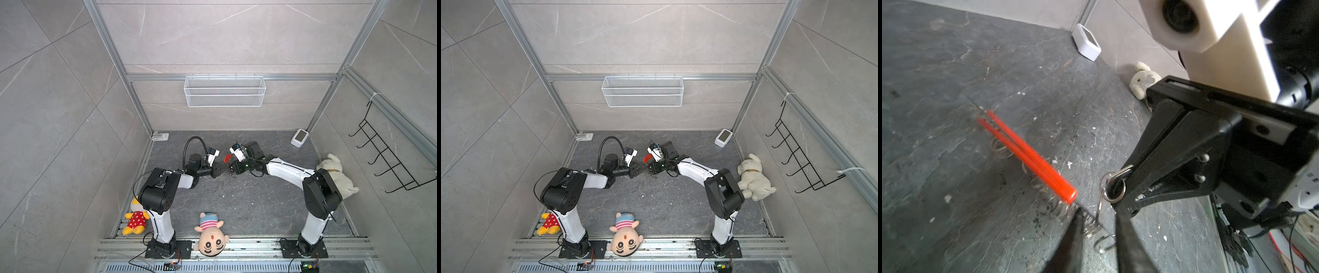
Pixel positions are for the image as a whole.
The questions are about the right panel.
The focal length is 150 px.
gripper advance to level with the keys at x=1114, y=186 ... 1 cm.
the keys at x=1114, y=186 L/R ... Right.
